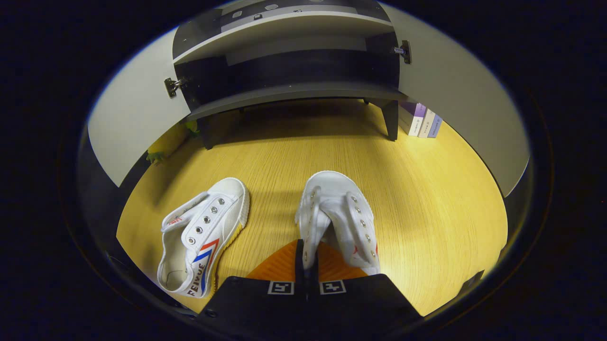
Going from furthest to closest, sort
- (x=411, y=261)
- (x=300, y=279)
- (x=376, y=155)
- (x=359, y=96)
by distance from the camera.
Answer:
(x=376, y=155), (x=359, y=96), (x=411, y=261), (x=300, y=279)

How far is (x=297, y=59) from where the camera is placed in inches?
14.47

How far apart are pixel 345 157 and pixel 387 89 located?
7.00 inches

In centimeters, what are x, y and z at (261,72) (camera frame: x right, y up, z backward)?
(-15.0, 40.9, -40.1)

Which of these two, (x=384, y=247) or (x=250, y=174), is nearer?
(x=384, y=247)

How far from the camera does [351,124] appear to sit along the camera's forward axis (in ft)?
1.141

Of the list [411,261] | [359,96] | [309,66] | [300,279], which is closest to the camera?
[300,279]

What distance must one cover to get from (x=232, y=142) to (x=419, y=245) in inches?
17.70

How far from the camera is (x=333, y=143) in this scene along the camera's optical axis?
298 mm

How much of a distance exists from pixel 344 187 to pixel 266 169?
15.8 centimetres

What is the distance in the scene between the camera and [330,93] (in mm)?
210

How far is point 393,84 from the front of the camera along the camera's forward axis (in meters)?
0.215

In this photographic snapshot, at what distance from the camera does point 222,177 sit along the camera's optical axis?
26.7 centimetres

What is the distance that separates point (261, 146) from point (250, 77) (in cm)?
34.9

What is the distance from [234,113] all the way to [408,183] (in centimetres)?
62.7

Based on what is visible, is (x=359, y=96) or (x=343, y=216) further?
(x=359, y=96)

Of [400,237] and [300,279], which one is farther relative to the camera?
[400,237]

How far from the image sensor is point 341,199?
0.468ft

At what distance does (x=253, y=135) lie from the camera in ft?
1.181

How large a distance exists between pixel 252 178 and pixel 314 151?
0.129m

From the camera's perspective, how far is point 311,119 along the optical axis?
384 mm

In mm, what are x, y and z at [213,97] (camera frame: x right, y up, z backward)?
(-263, 254, -329)

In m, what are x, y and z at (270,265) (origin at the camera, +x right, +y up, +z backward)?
(-0.025, -0.077, -0.092)
